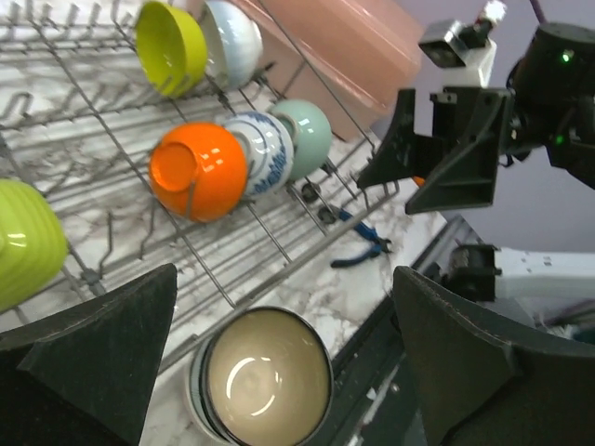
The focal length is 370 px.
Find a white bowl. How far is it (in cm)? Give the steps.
Pixel: (265, 139)
Edges: (251, 112), (274, 191)
Size in pixels = √((274 - 251)² + (191 - 112)²) = 82 px
Actual size ≈ 10.3 cm
Depth = focal length · actual size / size in pixels = 370 · 10.3 / 82 = 46.5 cm
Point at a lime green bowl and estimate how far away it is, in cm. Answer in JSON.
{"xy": [33, 246], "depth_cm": 27.6}
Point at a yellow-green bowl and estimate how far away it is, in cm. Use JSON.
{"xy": [172, 51], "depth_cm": 49.0}
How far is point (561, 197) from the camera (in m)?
0.724
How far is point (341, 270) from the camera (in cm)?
58.4
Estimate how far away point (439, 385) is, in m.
0.100
